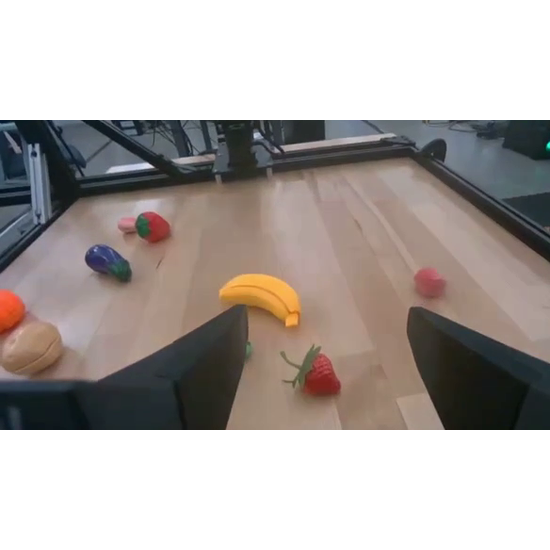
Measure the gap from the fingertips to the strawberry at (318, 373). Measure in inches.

5.9

